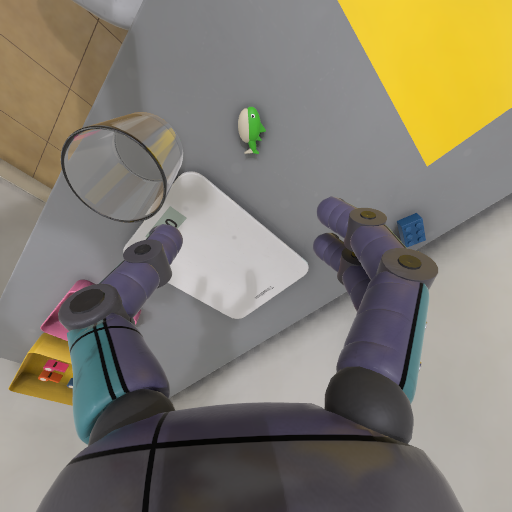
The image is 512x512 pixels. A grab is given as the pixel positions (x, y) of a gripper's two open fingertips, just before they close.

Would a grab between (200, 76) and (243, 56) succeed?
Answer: No

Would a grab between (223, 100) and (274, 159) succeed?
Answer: Yes

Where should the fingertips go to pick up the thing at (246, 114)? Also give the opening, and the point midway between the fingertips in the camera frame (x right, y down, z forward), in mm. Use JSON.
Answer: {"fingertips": [[230, 137], [275, 123]], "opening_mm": 49, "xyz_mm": [-4, -131, 261]}

